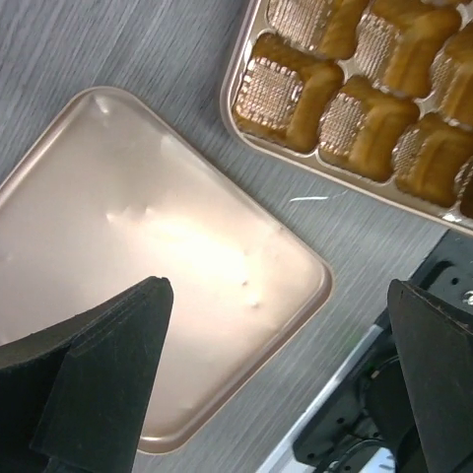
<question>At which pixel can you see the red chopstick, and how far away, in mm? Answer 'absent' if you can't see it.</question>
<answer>absent</answer>
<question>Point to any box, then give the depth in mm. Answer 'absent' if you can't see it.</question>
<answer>(405, 108), 221 millimeters</answer>
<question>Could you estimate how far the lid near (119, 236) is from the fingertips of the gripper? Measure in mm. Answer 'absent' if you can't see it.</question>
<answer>119 millimeters</answer>
